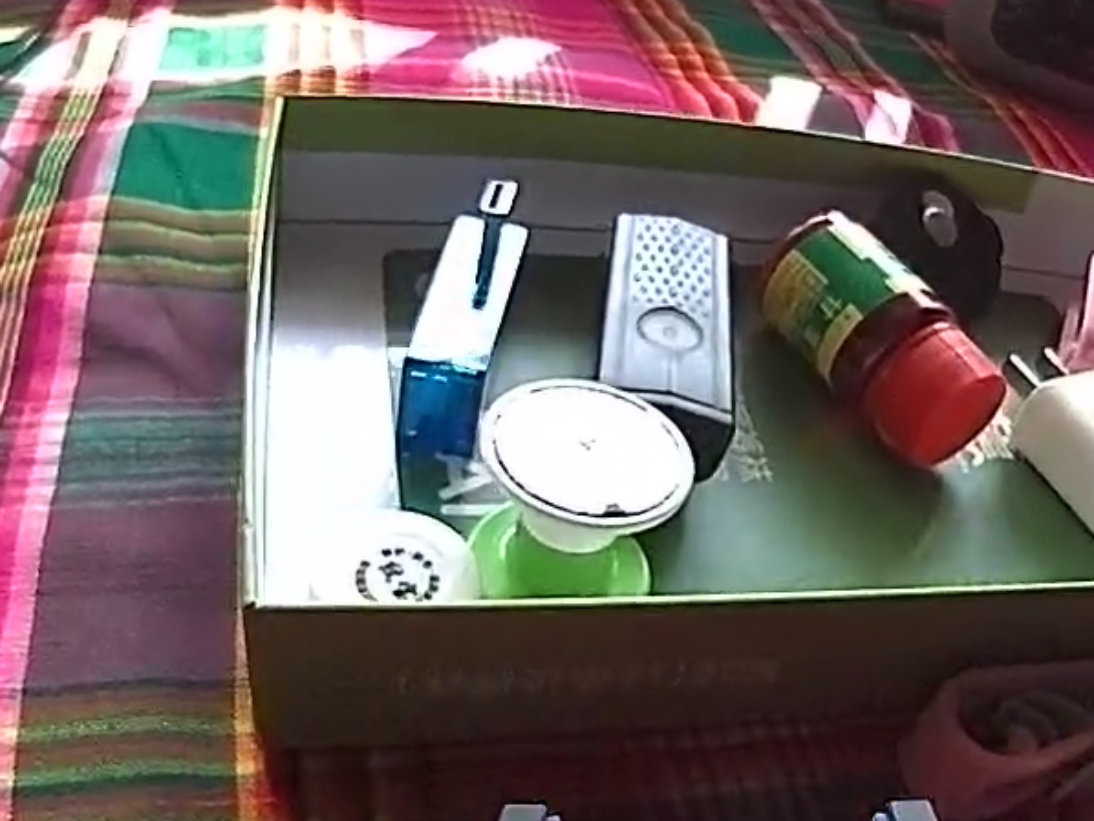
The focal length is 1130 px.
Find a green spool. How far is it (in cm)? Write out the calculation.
Location: (571, 483)
Opposite edges: (504, 488), (690, 488)
Apparent size = 690 - 504 = 186 px
True size ≈ 2.9 cm
Depth = focal length · true size / apparent size = 1130 · 2.9 / 186 = 17.6 cm
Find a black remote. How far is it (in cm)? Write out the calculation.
Location: (664, 300)
Opposite edges: (599, 343), (730, 343)
Apparent size = 730 - 599 = 131 px
True size ≈ 2.7 cm
Depth = focal length · true size / apparent size = 1130 · 2.7 / 131 = 23.3 cm
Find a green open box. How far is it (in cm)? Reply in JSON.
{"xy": [710, 668], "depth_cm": 17.2}
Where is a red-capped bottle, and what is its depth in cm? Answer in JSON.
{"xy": [873, 335], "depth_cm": 23.4}
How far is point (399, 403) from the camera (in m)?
0.202
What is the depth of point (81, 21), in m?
0.302
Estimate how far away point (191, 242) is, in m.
0.237
